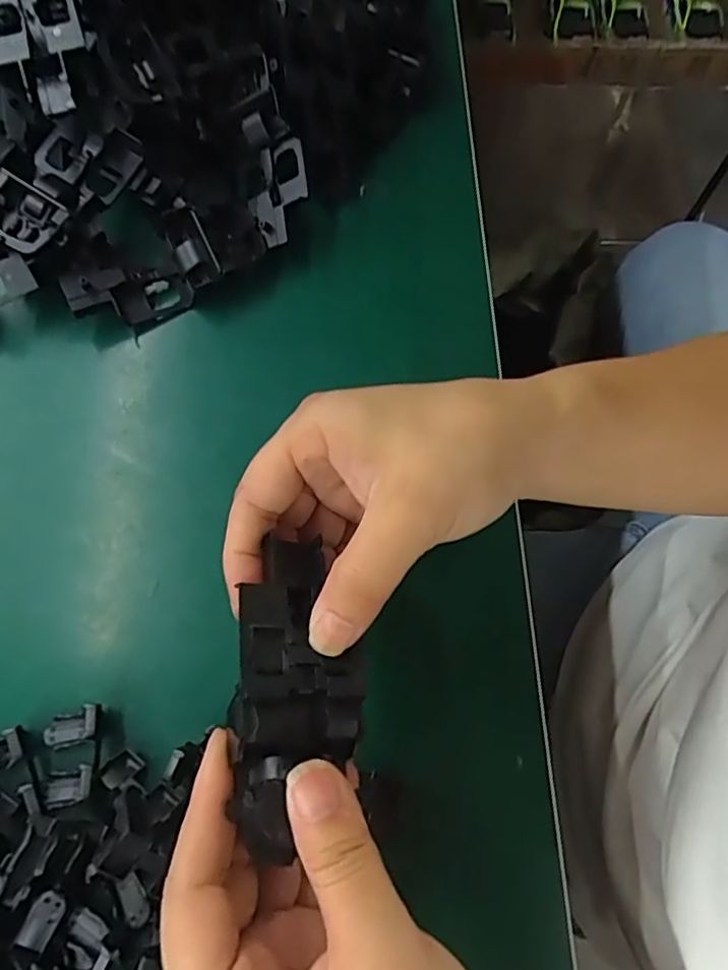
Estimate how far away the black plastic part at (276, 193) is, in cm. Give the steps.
Edge pixels: (293, 136), (267, 248)
True span ≈ 6.1 cm
Apparent span = √((293 - 267)² + (248 - 136)²) = 115 px
Focal length ≈ 610 px
Depth = focal length × true span / apparent span = 610 × 6.1 / 115 = 32.4 cm
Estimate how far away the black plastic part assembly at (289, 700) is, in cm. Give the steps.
Edge pixels: (310, 542), (283, 867)
True span ≈ 10.9 cm
Apparent span = √((310 - 283)² + (867 - 542)²) = 326 px
Depth = focal length × true span / apparent span = 610 × 10.9 / 326 = 20.4 cm
